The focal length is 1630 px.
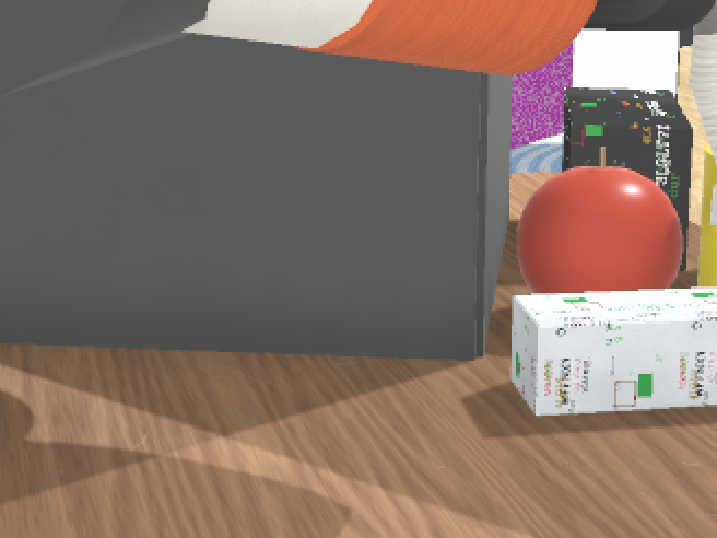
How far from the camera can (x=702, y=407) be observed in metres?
0.655

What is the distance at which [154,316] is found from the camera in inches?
28.67

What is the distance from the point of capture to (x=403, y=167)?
0.696m

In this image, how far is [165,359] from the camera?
0.718 meters

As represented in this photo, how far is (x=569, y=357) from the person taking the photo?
0.642m
